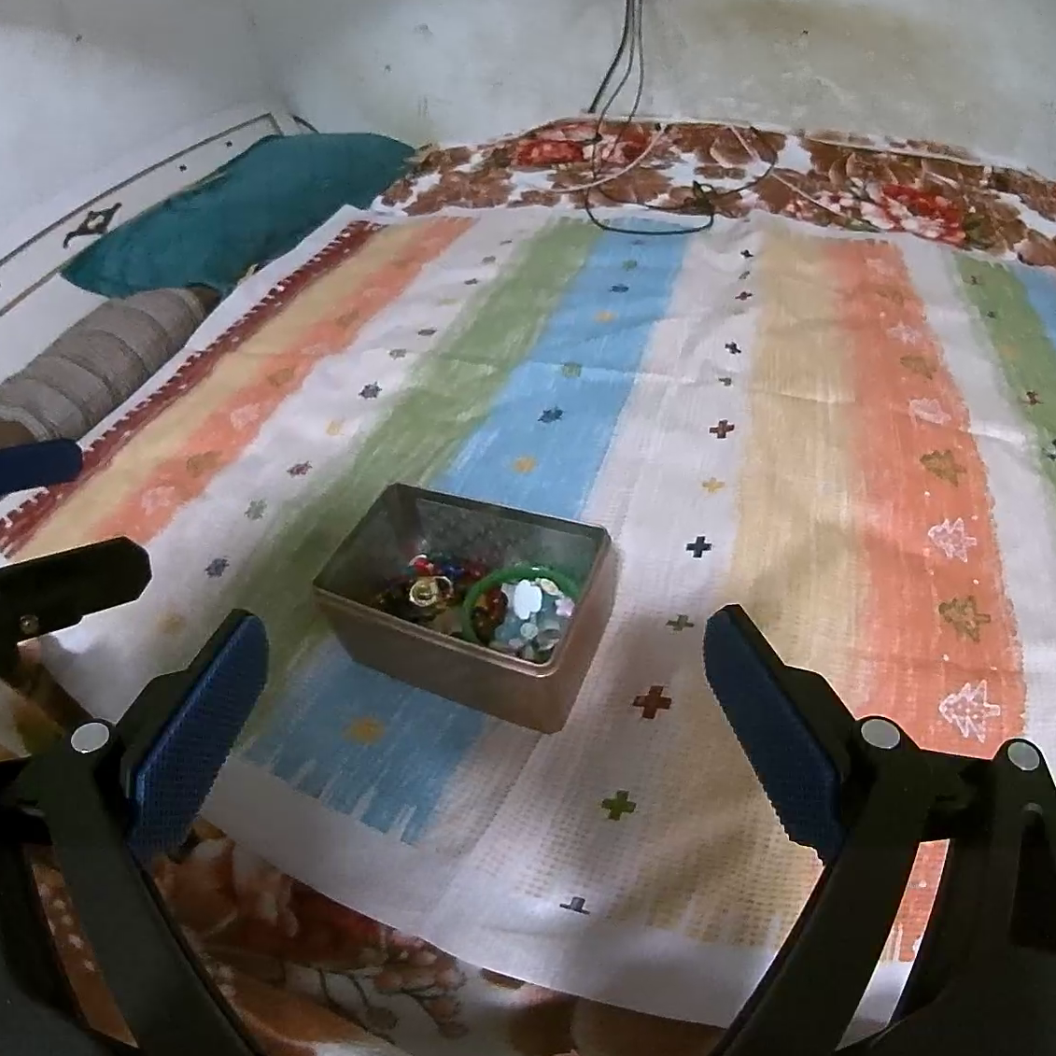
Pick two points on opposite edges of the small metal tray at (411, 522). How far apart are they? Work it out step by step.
True span: about 11.0 cm
Opposite edges: (428, 690), (495, 505)
Apparent span = sqrt((495 - 428)^2 + (690 - 505)^2) = 197 px
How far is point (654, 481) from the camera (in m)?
0.397
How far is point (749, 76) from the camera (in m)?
0.782
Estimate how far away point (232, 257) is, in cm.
82.0
